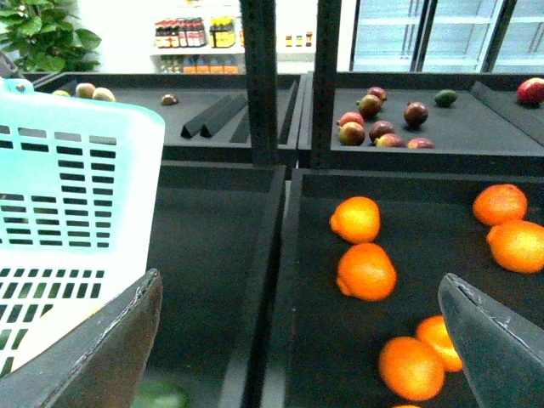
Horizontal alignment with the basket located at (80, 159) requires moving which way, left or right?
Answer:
Left.
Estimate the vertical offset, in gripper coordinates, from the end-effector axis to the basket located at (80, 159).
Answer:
Down by 5.8 centimeters.
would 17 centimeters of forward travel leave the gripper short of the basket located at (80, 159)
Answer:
Yes.
